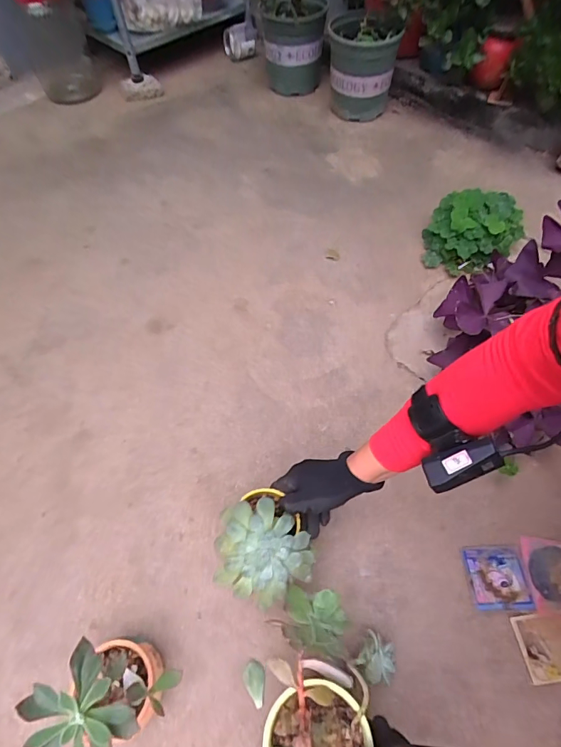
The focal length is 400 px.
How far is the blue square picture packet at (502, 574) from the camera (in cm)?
56.4
